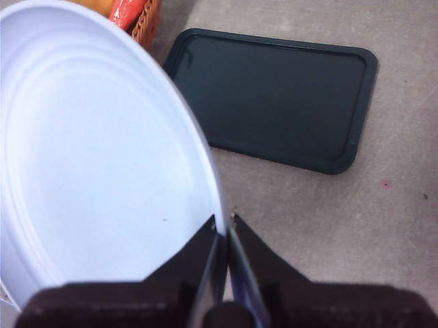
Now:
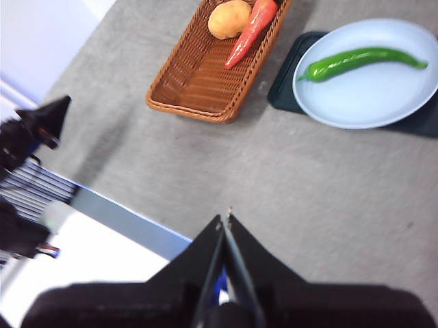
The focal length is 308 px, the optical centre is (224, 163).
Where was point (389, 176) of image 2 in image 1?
[282, 223]
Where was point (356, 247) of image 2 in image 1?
hidden
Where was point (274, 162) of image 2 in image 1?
hidden
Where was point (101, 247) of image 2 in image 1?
out of view
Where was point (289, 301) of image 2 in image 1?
on the gripper
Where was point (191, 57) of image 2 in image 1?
hidden
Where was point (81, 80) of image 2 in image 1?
out of view
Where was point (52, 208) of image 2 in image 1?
out of view
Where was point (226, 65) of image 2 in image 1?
hidden
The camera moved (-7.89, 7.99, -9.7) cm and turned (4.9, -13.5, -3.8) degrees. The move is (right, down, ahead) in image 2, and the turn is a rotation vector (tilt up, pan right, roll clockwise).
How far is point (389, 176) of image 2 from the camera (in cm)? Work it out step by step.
Match in image 1: (282, 223)
Lens distortion: small
Without the rotation = (282, 223) rotated by (-4.9, 13.5, 3.8) degrees = (359, 263)
Disparity in y = 263 − 176 = 87 px
Pixels from centre = 263 − 163 = 100 px
Depth = (focal length × move down − pixels from centre × move ahead) ÷ disparity = (308 × 7.99 − 100 × (-9.7)) ÷ 87 = (2460.92 − (-970)) ÷ 87 = 3430.92 ÷ 87 = 39.4 cm
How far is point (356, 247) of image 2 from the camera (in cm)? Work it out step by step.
Match in image 1: hidden, so can't triangulate
Estimated depth ≈ 37.1 cm
